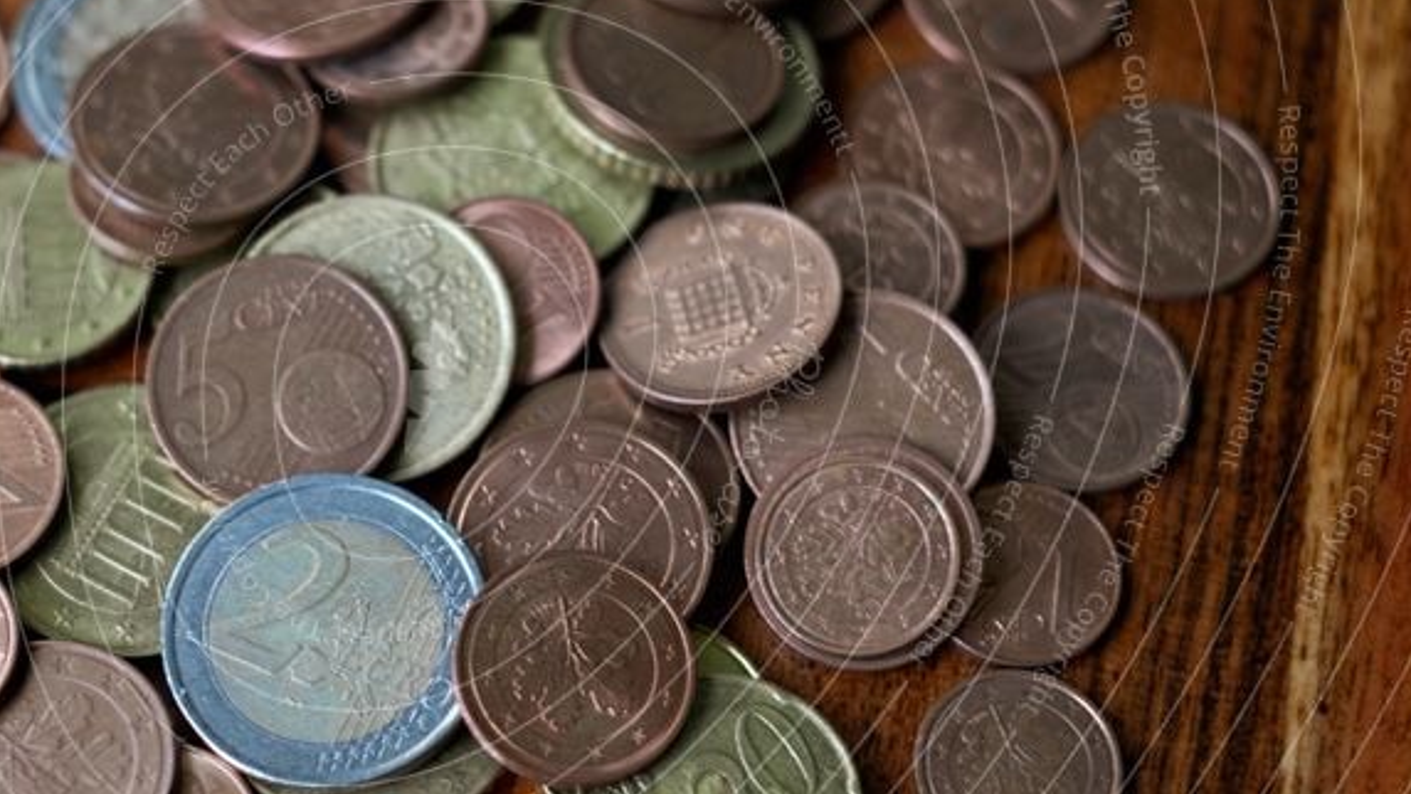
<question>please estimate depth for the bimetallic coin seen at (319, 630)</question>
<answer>23 centimetres</answer>
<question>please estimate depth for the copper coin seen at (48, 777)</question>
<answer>23 centimetres</answer>
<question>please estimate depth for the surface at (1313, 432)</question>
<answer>25 centimetres</answer>
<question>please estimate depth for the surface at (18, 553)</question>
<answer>24 centimetres</answer>
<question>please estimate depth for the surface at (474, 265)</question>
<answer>25 centimetres</answer>
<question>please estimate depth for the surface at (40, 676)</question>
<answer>23 centimetres</answer>
